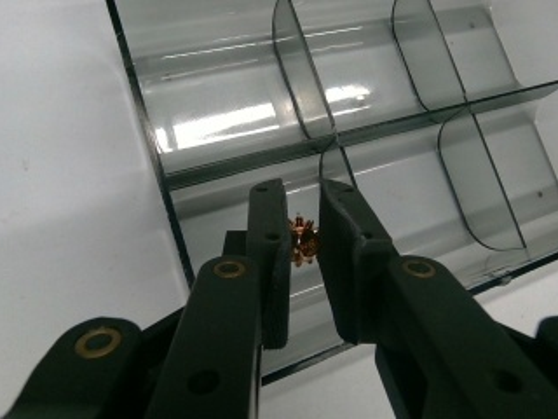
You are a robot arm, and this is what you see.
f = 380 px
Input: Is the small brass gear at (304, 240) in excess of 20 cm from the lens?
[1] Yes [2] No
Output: [2]
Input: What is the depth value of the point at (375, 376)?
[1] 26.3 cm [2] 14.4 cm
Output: [2]
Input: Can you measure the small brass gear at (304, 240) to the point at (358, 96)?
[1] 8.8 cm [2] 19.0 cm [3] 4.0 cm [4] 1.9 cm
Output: [1]
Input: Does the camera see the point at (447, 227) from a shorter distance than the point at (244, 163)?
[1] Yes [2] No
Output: [2]
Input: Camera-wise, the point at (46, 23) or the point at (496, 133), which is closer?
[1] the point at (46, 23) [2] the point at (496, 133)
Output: [1]
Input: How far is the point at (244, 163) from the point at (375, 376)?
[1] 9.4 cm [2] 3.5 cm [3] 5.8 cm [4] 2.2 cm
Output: [1]
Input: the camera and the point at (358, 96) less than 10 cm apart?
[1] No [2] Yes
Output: [1]
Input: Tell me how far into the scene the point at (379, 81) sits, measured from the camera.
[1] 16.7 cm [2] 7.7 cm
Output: [1]
